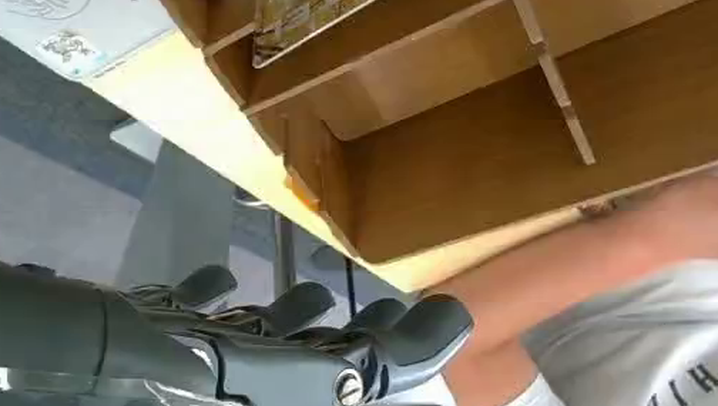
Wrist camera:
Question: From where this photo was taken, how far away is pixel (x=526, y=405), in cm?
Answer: Close to 68.2cm.

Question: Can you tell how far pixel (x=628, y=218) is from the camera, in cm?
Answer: Depth: 51.9cm.

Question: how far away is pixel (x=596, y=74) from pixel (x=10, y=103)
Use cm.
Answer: They're about 156.1cm apart.

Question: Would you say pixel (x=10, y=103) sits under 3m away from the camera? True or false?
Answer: True.

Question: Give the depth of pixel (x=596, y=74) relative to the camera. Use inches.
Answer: 9.5in or so.

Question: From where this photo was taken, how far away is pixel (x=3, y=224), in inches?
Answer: The camera is 77.8in from pixel (x=3, y=224).

